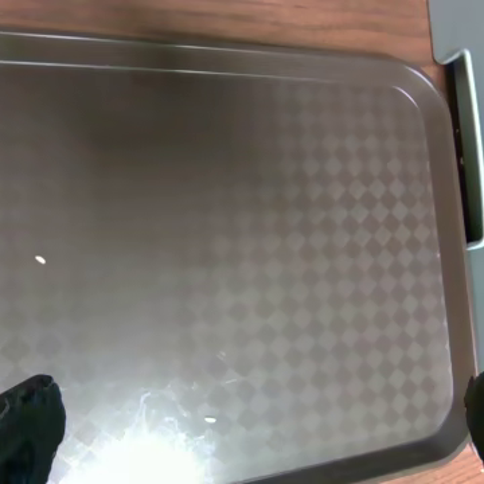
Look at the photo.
- Euclidean distance to the brown tray located at (145, 221) from fingertips: 0.199 meters
